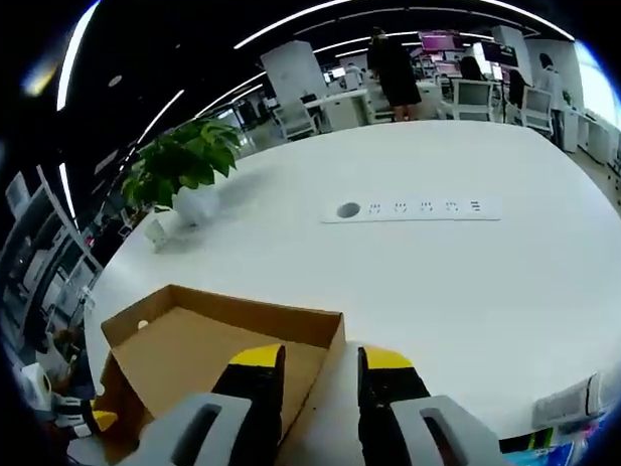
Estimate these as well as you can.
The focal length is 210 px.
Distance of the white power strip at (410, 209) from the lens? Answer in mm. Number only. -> 319
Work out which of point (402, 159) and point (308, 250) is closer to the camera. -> point (308, 250)
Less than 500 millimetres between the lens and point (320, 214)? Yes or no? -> yes
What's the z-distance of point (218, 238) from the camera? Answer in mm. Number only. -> 481
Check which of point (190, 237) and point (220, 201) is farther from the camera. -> point (220, 201)
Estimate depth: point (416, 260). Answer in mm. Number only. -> 244
